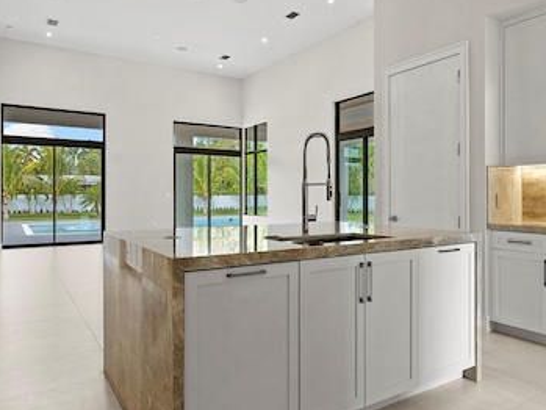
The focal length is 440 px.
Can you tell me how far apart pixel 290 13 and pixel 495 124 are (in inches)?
174

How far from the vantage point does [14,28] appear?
7.68 metres

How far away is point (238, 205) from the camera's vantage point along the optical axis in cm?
1096

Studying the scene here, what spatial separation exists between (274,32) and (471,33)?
4746 millimetres

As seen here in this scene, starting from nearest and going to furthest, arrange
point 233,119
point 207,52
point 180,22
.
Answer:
point 180,22 < point 207,52 < point 233,119

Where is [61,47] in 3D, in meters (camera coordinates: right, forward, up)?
(-4.18, 8.63, 3.13)

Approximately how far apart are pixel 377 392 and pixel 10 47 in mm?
9034

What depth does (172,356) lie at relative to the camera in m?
1.55

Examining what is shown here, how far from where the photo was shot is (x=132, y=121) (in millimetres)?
9408

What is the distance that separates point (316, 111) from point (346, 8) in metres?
2.02

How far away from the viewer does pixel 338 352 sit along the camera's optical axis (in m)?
1.98

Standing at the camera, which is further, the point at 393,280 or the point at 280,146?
the point at 280,146

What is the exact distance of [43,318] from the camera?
154 inches

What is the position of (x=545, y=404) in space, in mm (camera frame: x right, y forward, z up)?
(1434, 2361, -1045)

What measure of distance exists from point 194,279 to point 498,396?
190cm

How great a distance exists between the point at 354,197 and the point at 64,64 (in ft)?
20.5

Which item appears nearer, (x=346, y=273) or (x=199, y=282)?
(x=199, y=282)

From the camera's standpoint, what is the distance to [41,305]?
4329 mm

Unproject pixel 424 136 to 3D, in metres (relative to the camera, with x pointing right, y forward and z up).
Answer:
(1.41, 4.08, 0.64)

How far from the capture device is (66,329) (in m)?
3.63

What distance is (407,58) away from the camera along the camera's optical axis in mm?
4183

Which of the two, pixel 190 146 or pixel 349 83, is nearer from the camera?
pixel 349 83

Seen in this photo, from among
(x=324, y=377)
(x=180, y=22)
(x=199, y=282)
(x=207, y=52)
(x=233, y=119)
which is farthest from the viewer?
(x=233, y=119)
